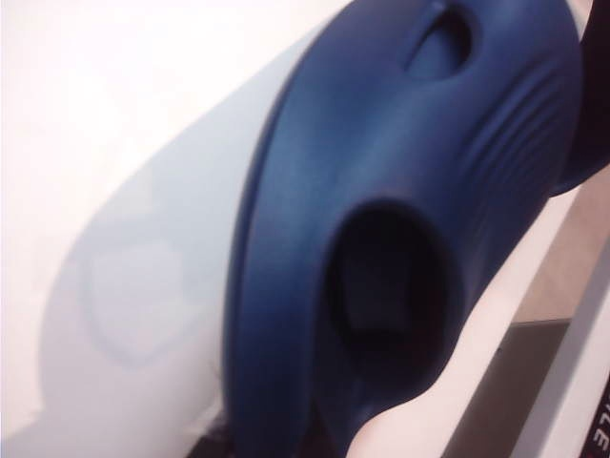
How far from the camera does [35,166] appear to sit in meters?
0.181

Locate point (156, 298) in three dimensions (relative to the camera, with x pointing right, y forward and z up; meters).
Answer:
(-0.070, 0.194, -0.030)

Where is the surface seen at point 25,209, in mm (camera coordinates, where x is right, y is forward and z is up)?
(-117, 177, 8)

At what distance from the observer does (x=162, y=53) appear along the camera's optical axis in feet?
0.698

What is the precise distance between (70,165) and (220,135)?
0.069 m

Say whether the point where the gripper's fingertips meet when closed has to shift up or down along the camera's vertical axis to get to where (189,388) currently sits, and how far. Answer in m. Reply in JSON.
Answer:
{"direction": "down", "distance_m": 0.033}

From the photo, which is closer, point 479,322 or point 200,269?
point 200,269

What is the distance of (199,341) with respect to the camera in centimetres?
19.9

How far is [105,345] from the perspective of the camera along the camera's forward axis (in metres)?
0.182

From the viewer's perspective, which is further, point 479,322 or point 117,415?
point 479,322

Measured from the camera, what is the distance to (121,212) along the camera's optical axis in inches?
7.60

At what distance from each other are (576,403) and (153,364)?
0.278 m

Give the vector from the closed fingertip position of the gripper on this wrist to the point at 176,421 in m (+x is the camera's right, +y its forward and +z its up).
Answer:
(-0.050, 0.095, -0.045)

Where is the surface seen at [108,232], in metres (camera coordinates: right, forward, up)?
(-0.089, 0.189, -0.001)

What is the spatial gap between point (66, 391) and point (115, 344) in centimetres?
2.4

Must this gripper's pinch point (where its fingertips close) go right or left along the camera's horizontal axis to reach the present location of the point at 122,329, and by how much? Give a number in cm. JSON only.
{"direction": "left", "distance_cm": 7.2}

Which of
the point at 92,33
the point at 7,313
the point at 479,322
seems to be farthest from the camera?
the point at 479,322

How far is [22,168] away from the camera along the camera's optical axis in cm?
17.8

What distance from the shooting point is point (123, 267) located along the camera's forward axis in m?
0.190

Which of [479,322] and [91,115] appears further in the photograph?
[479,322]

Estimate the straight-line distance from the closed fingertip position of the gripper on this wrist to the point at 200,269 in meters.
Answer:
0.119

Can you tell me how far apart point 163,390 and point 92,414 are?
28 millimetres

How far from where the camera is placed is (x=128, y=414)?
182 millimetres

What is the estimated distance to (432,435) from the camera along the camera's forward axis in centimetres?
22.8

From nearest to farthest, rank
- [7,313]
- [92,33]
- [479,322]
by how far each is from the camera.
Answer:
1. [7,313]
2. [92,33]
3. [479,322]

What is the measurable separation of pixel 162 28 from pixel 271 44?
5.8cm
